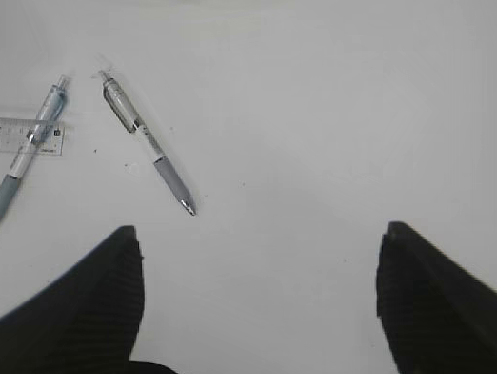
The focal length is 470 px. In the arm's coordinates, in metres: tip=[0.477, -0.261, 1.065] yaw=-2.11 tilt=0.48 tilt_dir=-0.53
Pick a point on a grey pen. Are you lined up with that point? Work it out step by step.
Grey pen: at (115, 97)
Spot straight below the gripper: (254, 187)
Gap right in the picture ≈ -0.118 m
Gap up in the picture ≈ 0.079 m
Picture right, in the arm's axes = (cos(yaw), sin(yaw)) = (cos(-2.11), sin(-2.11)) = (-0.513, -0.858)
Picture up, in the arm's axes = (-sin(yaw), cos(yaw)) = (0.858, -0.513)
Move = gap right · picture right + gap up · picture up = -0.118 · (-0.513, -0.858) + 0.079 · (0.858, -0.513) = (0.128, 0.061) m
Goal = tip + move = (0.477, -0.261) + (0.128, 0.061) = (0.605, -0.200) m
Distance to move = √(0.128² + 0.061²) = 0.142 m
Lined up (within 0.02 m)? 0.142 ≥ 0.02, so no
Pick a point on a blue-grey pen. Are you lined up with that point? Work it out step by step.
Blue-grey pen: at (54, 104)
Spot straight below the gripper: (254, 187)
Gap right in the picture ≈ -0.173 m
Gap up in the picture ≈ 0.073 m
Picture right, in the arm's axes = (cos(yaw), sin(yaw)) = (cos(-2.11), sin(-2.11)) = (-0.513, -0.858)
Picture up, in the arm's axes = (-sin(yaw), cos(yaw)) = (0.858, -0.513)
Move = gap right · picture right + gap up · picture up = -0.173 · (-0.513, -0.858) + 0.073 · (0.858, -0.513) = (0.151, 0.111) m
Goal = tip + move = (0.477, -0.261) + (0.151, 0.111) = (0.628, -0.150) m
Distance to move = √(0.151² + 0.111²) = 0.187 m
Lined up (within 0.02 m)? 0.187 ≥ 0.02, so no
